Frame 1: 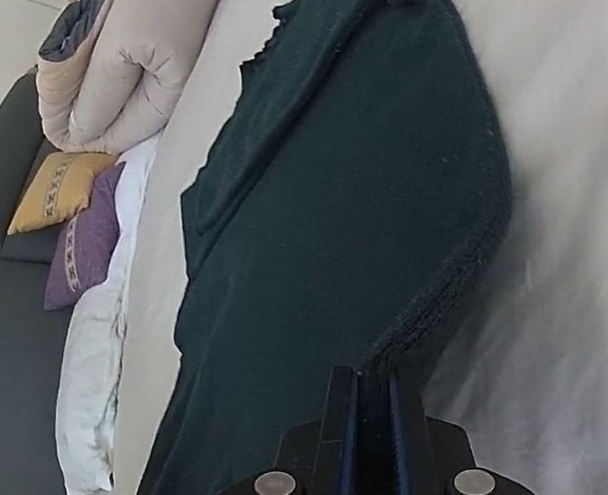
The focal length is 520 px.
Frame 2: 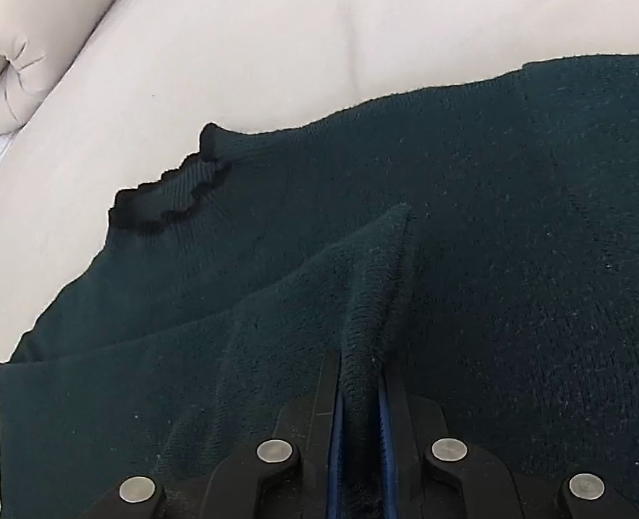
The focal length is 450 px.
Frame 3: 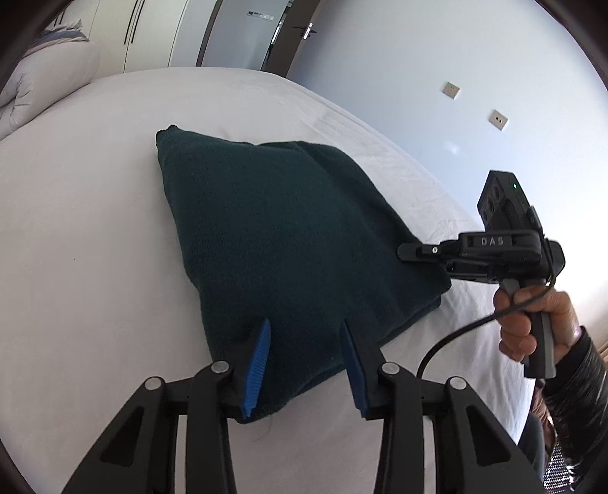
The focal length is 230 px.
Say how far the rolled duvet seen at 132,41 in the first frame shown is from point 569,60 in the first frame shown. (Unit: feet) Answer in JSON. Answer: {"result_ft": 4.6}
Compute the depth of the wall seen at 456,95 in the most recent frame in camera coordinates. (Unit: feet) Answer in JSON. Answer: {"result_ft": 2.8}
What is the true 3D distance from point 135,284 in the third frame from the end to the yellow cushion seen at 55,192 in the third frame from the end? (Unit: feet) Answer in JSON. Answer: {"result_ft": 2.6}
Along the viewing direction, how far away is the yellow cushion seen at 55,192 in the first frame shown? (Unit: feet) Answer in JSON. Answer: {"result_ft": 5.7}
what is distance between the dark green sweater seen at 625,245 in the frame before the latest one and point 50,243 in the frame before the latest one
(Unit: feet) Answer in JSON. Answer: {"result_ft": 1.6}
